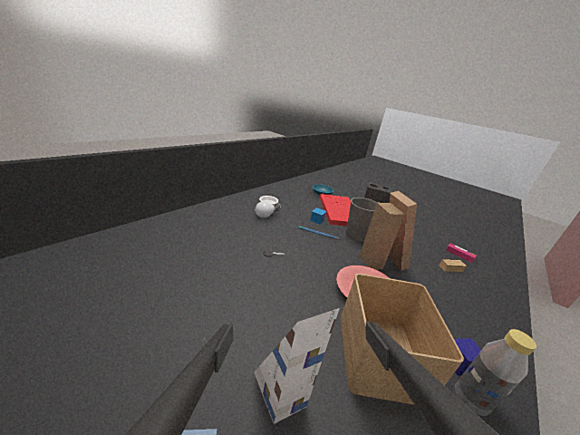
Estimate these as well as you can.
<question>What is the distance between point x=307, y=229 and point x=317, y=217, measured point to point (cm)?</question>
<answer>6.9</answer>
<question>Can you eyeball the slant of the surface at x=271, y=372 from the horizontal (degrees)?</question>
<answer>90</answer>
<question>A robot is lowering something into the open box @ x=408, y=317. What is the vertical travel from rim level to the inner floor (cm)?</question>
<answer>10.7</answer>
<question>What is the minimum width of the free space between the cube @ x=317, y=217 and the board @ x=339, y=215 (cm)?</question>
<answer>1.5</answer>
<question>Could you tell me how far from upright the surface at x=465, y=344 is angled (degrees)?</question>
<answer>90</answer>
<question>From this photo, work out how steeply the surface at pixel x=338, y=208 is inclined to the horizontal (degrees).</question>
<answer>0</answer>
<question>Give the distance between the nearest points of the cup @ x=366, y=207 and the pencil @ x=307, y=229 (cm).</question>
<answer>3.5</answer>
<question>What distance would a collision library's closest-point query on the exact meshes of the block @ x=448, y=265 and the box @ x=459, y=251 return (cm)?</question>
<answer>6.4</answer>
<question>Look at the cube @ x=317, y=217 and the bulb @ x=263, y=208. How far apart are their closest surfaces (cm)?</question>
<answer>10.2</answer>
